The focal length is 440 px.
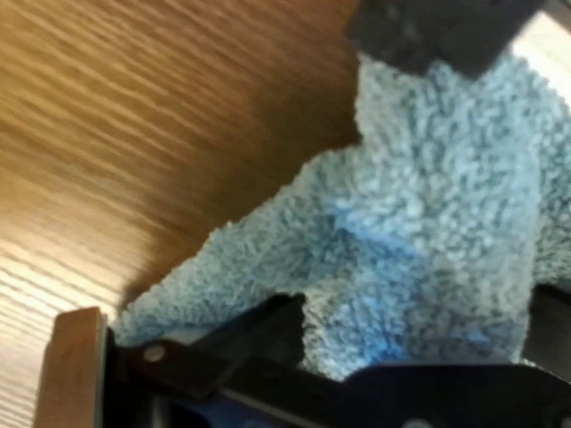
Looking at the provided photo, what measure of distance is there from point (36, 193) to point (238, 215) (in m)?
0.053

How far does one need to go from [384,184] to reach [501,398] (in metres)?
0.050

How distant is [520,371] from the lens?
85 mm

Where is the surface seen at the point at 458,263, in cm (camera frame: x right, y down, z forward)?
(4.2, 1.2, 10.5)

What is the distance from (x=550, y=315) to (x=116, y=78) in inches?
4.92

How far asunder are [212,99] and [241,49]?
0.014 meters

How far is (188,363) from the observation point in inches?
3.59

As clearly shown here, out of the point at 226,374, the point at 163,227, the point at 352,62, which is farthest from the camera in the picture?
the point at 163,227

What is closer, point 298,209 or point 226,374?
point 226,374

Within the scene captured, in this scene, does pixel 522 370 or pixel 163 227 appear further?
pixel 163 227

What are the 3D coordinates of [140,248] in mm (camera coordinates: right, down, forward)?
(-40, 10, 128)

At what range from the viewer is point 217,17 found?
0.338 ft

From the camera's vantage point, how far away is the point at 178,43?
0.347 feet

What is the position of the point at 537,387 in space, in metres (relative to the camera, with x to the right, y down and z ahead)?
(0.048, 0.033, 0.081)

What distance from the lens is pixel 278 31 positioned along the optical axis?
104 millimetres

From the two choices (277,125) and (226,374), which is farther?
(277,125)

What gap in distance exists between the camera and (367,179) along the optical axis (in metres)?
0.104

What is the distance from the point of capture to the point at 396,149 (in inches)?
4.01

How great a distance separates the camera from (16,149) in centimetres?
11.9

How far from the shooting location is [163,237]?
12.8 centimetres

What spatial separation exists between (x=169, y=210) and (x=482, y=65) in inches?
3.41

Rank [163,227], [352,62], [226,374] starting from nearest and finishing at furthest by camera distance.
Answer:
[226,374] < [352,62] < [163,227]

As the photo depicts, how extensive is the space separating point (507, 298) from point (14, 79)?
130 millimetres
